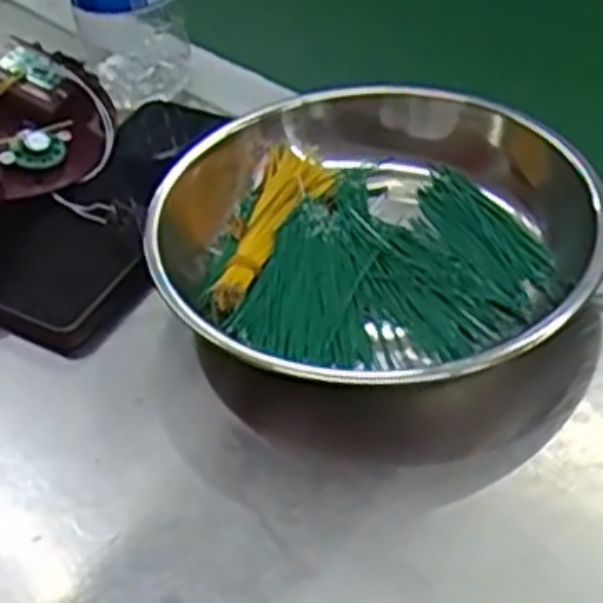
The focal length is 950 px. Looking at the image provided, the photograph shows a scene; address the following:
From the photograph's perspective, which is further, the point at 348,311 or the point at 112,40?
the point at 112,40

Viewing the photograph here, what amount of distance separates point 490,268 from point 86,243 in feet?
0.59

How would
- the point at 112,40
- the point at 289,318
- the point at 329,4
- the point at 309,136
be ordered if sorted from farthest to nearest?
1. the point at 329,4
2. the point at 112,40
3. the point at 309,136
4. the point at 289,318

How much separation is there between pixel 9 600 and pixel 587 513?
0.20 meters

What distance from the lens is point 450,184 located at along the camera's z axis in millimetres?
465

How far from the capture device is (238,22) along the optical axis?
77.4 cm

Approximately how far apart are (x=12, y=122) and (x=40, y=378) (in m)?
0.15

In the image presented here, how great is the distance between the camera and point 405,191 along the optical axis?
0.47 m

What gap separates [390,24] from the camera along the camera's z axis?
2.815 feet

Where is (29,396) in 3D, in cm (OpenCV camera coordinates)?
(-11.2, 3.9, 38.9)

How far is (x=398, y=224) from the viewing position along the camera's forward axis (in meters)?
0.44

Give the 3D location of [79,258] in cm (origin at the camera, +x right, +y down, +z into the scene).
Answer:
(-10.1, -2.0, 42.8)

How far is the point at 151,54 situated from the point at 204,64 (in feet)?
0.12

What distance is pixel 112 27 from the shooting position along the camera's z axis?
1.690 feet

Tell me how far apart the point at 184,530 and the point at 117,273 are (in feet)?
0.41

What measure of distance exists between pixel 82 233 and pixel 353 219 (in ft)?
0.41

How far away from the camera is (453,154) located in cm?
43.0

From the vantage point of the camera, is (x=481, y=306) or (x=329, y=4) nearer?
(x=481, y=306)

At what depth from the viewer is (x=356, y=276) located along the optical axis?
16.25 inches

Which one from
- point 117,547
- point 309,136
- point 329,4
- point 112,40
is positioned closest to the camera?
point 117,547

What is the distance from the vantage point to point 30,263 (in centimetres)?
42.9

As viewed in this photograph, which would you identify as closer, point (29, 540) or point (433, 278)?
point (29, 540)

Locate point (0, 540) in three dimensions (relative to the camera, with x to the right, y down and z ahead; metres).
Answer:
(-0.109, 0.086, 0.346)
